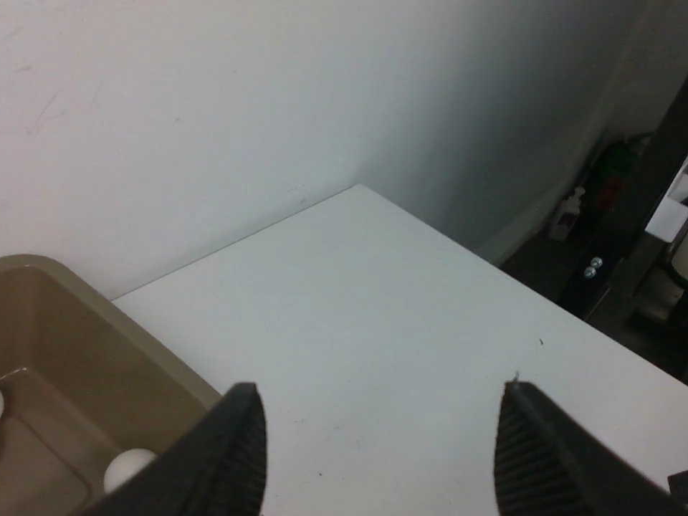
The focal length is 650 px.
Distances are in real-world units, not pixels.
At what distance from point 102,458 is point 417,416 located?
27.3cm

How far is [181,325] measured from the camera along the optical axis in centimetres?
62.3

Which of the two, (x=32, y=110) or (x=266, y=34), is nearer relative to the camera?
(x=32, y=110)

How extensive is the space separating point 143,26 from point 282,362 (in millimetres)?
312

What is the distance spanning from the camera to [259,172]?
72.3cm

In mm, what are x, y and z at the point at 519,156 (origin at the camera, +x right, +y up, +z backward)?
(434, 251, -1589)

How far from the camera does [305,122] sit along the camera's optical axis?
2.447 ft

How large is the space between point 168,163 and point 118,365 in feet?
0.66

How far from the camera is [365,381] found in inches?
24.50

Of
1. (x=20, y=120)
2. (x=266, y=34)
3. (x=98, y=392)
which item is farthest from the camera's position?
(x=266, y=34)

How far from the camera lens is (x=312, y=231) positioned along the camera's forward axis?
80.1cm

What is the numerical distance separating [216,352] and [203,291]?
0.279 feet

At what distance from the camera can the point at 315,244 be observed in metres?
0.78

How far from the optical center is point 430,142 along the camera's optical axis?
3.536 feet

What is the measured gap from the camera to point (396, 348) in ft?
2.20

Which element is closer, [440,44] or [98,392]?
[98,392]

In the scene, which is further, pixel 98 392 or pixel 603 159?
pixel 603 159

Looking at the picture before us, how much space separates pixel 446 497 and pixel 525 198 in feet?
4.89

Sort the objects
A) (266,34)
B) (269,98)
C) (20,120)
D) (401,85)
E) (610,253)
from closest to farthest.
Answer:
(20,120)
(266,34)
(269,98)
(401,85)
(610,253)

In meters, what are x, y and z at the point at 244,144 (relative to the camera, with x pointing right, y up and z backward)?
(-0.103, 0.117, -0.674)

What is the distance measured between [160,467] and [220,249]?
65.4cm

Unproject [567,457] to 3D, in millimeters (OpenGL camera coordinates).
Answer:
(30, -27, -87)

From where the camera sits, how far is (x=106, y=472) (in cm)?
45.8
